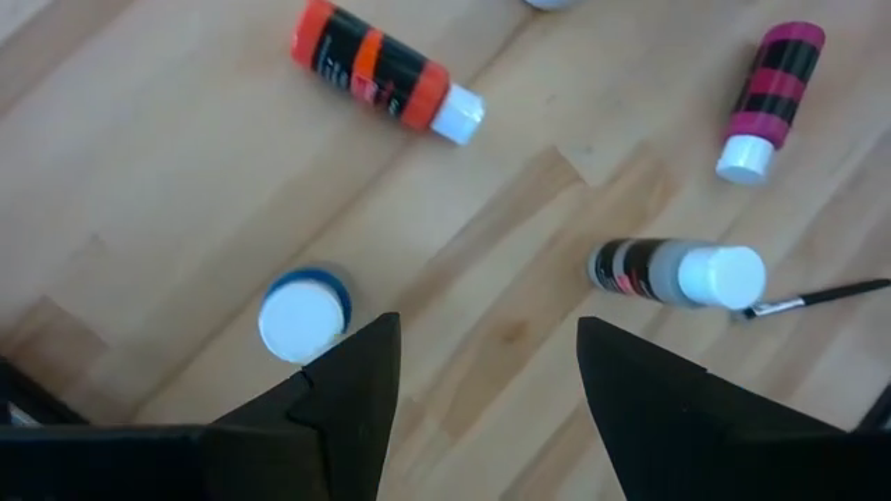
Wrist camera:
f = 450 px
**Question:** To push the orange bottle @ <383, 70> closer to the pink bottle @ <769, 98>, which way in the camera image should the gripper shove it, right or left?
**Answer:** right

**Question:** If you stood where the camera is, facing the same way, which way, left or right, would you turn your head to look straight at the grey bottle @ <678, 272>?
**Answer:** right

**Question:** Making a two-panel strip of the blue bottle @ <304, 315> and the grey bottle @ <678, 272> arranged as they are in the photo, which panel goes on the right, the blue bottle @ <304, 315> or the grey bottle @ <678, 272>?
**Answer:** the grey bottle

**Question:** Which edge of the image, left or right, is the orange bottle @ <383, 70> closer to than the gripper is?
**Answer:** left

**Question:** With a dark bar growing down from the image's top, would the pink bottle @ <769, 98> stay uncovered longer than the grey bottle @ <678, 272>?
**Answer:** no

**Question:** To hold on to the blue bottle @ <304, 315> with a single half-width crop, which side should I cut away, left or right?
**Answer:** right

